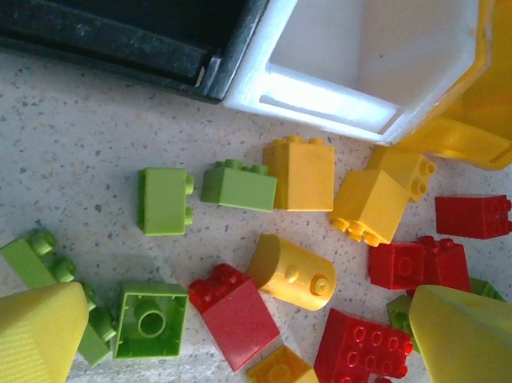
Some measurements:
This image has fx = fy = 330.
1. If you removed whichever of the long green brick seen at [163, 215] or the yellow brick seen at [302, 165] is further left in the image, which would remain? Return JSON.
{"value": "the yellow brick"}
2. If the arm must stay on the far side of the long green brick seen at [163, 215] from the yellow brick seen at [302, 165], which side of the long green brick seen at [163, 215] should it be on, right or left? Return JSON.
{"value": "left"}
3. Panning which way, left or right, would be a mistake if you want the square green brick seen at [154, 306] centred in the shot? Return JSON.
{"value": "right"}
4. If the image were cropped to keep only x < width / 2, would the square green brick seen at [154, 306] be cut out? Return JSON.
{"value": "no"}
